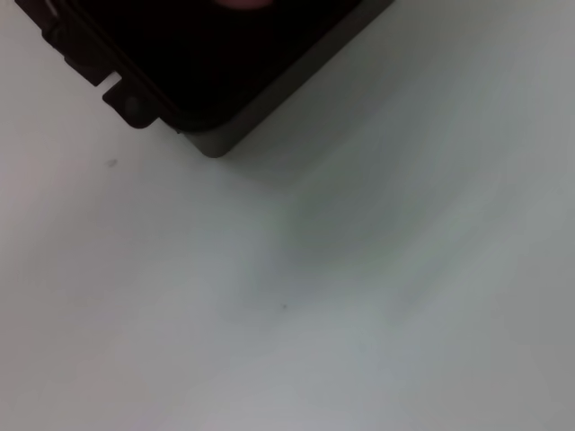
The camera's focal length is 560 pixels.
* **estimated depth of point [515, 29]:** 32.0 cm
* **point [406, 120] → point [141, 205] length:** 15.5 cm
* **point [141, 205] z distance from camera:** 30.5 cm
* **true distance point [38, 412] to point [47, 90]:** 17.4 cm
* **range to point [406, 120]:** 31.6 cm
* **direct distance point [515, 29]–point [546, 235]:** 12.0 cm
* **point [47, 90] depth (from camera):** 30.5 cm
